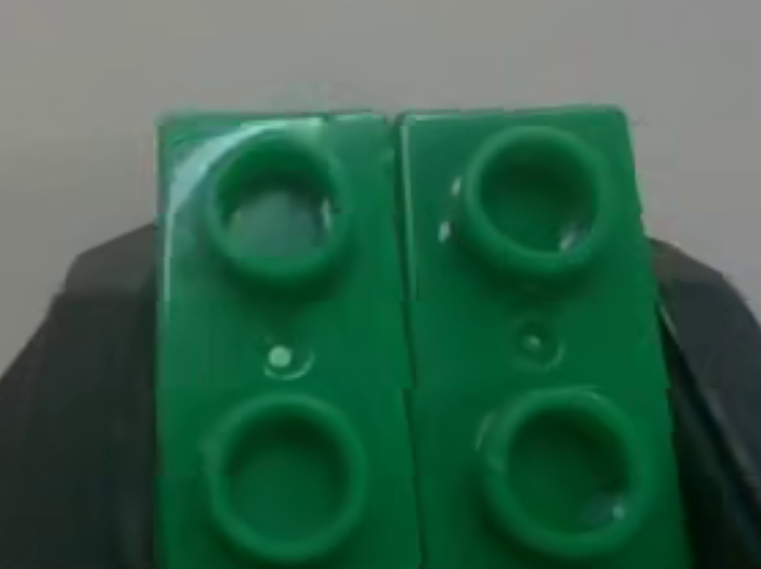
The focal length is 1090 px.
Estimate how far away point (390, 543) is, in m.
0.068
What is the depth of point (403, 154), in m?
0.076
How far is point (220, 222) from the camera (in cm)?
7.4
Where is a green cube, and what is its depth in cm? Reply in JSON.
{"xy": [286, 496], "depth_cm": 6.9}
